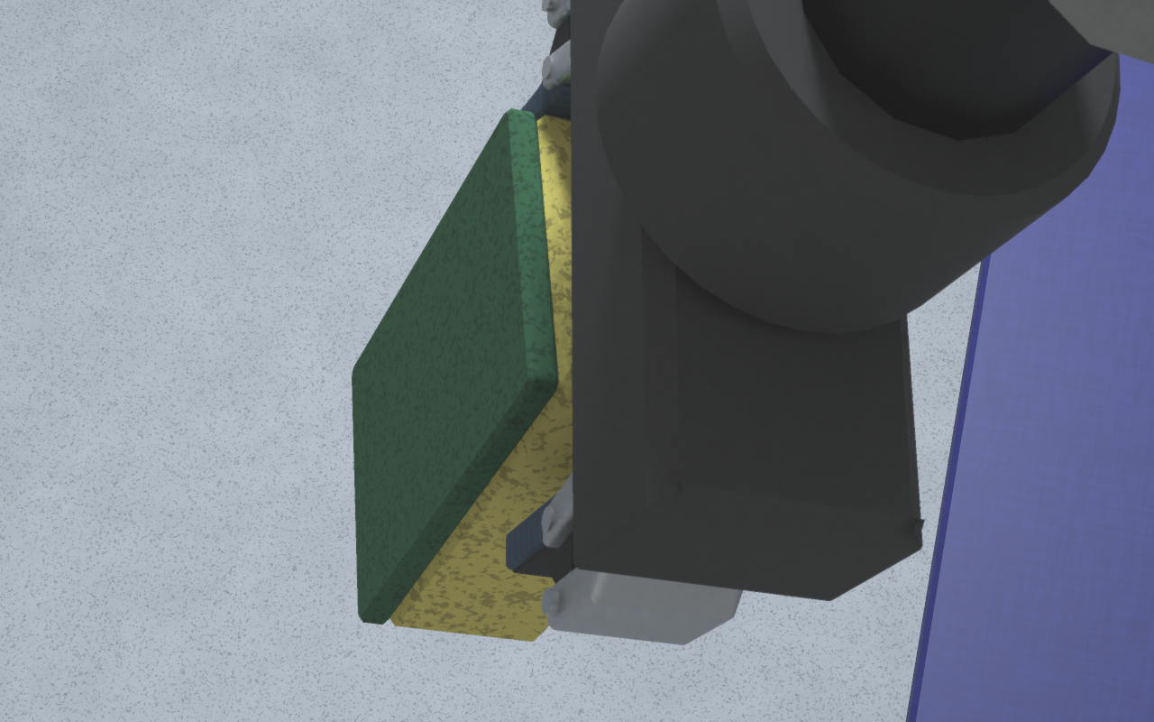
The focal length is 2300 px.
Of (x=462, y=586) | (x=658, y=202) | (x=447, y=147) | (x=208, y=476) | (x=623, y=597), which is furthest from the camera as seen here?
(x=447, y=147)

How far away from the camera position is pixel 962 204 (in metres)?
0.322

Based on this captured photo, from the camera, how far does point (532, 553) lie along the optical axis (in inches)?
16.35

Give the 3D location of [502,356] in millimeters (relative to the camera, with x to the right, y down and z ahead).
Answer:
(-14, -1, 421)

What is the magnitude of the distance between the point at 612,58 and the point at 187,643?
126.9cm

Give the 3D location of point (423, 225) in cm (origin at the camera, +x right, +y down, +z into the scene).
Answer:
(-11.7, -10.4, 175.5)

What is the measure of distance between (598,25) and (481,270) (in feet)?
0.217

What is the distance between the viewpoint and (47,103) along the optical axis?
5.986 feet

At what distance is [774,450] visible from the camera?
1.146 feet

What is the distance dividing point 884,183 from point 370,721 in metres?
1.260

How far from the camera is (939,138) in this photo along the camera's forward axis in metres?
0.323

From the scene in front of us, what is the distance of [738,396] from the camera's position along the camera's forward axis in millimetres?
350

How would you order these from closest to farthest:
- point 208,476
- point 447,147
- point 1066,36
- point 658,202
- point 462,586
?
1. point 1066,36
2. point 658,202
3. point 462,586
4. point 208,476
5. point 447,147

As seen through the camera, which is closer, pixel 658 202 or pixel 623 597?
pixel 658 202

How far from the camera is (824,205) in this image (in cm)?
32.4

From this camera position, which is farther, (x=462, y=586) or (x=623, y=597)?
(x=462, y=586)

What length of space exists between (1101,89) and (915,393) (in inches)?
52.81

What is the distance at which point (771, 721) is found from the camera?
1532 millimetres

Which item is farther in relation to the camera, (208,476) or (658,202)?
(208,476)

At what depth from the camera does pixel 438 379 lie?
45.4cm

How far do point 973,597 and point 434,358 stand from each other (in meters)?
0.326

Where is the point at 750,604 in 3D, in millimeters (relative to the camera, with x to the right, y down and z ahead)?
(119, 167, 1579)

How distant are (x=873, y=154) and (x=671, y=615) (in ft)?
0.342
